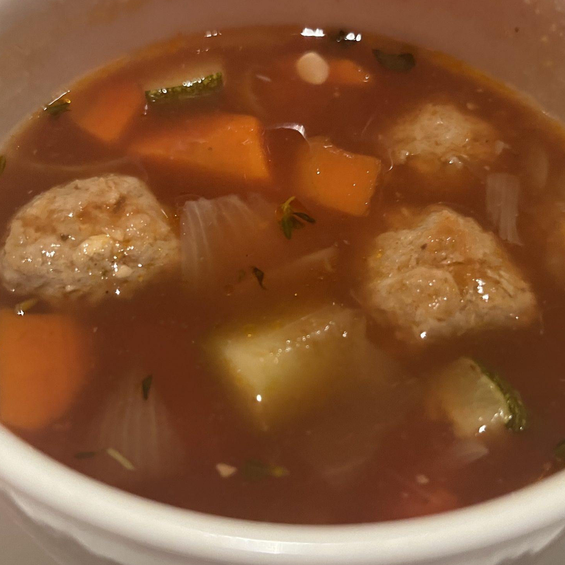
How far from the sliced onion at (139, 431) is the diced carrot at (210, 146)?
Roughly 2.2 inches.
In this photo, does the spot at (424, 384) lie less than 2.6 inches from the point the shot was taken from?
no
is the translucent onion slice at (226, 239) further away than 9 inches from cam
no
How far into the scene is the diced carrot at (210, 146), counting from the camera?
It's 7.3 inches away.
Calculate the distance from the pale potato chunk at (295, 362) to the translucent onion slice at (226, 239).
About 1.0 inches.
